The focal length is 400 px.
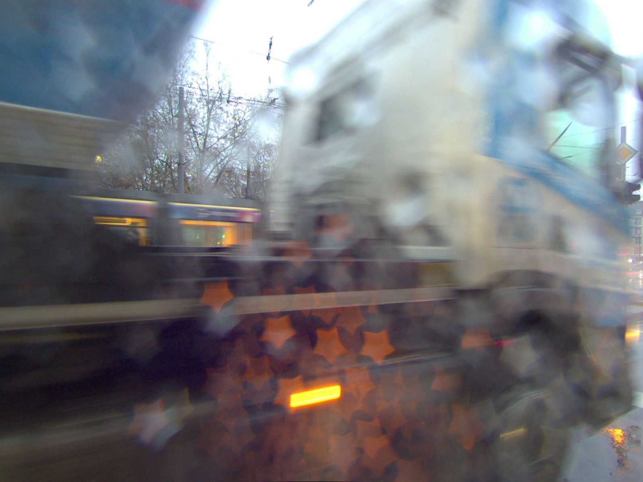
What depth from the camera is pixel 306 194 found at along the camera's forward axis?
7.94ft

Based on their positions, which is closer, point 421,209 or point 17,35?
point 17,35

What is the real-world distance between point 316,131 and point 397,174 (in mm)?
876

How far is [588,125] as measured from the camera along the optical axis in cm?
231

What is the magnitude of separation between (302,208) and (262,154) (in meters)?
0.99

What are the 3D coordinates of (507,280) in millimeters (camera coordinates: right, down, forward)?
(958, 195, 2048)

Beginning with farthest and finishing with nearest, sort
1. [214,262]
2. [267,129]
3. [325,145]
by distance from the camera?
[267,129] > [325,145] > [214,262]

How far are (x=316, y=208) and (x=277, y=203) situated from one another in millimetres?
570

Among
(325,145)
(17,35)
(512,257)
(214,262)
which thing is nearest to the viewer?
(17,35)

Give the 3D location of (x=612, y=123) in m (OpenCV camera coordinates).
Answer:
(1.80, -0.70, 2.48)

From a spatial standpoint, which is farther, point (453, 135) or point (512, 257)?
point (512, 257)

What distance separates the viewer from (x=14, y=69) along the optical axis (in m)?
1.17

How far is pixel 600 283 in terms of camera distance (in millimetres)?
2521

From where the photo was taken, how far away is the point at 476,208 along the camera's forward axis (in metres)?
1.79

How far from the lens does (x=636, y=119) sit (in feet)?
7.35

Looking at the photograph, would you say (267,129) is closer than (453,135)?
No

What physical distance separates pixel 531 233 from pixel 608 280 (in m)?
0.95

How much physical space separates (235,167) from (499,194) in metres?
2.32

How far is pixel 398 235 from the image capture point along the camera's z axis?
1871 mm

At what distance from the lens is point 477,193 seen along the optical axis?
1.74m

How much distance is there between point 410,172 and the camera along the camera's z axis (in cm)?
164

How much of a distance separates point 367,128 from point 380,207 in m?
0.44

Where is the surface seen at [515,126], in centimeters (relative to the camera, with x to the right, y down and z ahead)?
(100, -56, 205)
